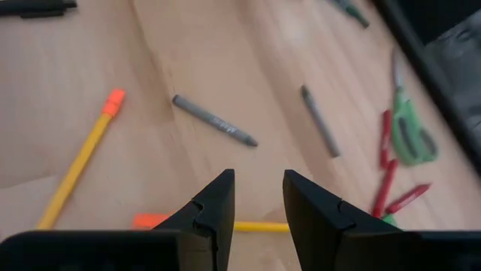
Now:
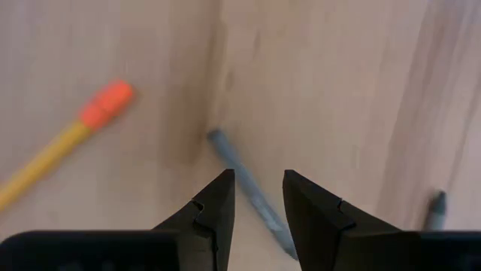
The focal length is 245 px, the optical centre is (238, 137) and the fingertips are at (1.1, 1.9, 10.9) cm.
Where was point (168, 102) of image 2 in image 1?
[144, 92]
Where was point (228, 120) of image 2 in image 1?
[179, 90]
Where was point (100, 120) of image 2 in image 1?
[115, 109]
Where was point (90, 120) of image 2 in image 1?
[110, 109]
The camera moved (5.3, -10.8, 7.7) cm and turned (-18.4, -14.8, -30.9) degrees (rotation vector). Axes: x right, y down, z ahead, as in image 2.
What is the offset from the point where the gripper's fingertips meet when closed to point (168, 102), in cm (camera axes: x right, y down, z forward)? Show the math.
Match in image 1: (144, 92)
Lens distortion: small
Without the rotation = (144, 92) rotated by (18.4, 14.8, 30.9) degrees = (262, -20)
Parallax in y = -20 - 102 = -122 px
Pixels from centre = -20 - 137 = -157 px
Depth = (focal length × move down - pixels from centre × move ahead) / parallax = (245 × (-10.8) - (-157) × 7.7) / (-122) = (-2646 - (-1208.9)) / (-122) = -1437.1 / (-122) = 11.8 cm
Right of the camera = (x - centre x) × depth / focal length = (168 - 238) × 11.8 / 245 = -3.4 cm
Down from the camera = (y - centre y) × depth / focal length = (102 - 137) × 11.8 / 245 = -1.7 cm
Offset = (right, down, depth) - fingertips = (-3.4, -1.7, 11.8) - (1.1, 1.9, 10.9) = (-4.5, -3.6, 0.9) cm
Would the fingertips close on that exact spot? no
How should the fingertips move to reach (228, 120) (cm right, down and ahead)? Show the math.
Match in image 1: (179, 90)
Lens distortion: small
Without the rotation = (179, 90) rotated by (18.4, 14.8, 30.9) degrees = (296, -5)
Parallax in y = -5 - 120 = -125 px
Pixels from centre = -5 - 137 = -142 px
Depth = (focal length × move down - pixels from centre × move ahead) / parallax = (245 × (-10.8) - (-142) × 7.7) / (-125) = (-2646 - (-1093.4)) / (-125) = -1552.6 / (-125) = 12.4 cm
Right of the camera = (x - centre x) × depth / focal length = (228 - 238) × 12.4 / 245 = -0.5 cm
Down from the camera = (y - centre y) × depth / focal length = (120 - 137) × 12.4 / 245 = -0.9 cm
Offset = (right, down, depth) - fingertips = (-0.5, -0.9, 12.4) - (1.1, 1.9, 10.9) = (-1.6, -2.8, 1.5) cm
Would the fingertips close on that exact spot? no
